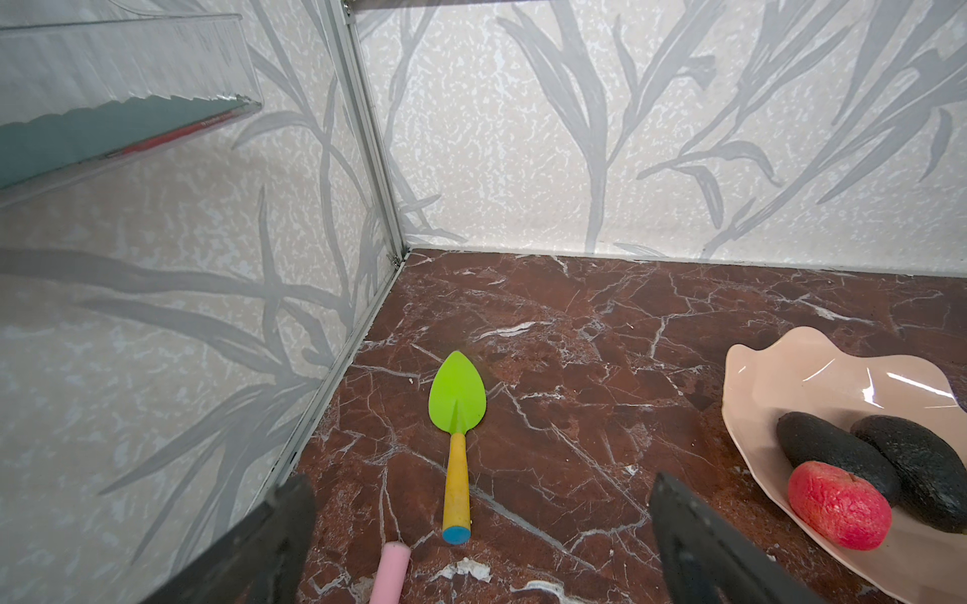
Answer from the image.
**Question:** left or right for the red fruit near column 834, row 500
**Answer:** Right

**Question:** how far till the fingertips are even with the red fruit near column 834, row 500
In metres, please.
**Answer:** 0.106m

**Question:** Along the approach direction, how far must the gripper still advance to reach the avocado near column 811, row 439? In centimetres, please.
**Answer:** 16.8cm

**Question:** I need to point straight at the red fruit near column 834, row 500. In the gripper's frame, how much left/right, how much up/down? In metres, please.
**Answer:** Right 0.277m and down 0.160m

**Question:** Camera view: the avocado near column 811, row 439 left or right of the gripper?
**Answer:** Right

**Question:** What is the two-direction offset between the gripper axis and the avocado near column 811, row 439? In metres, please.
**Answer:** Right 0.316m and down 0.166m

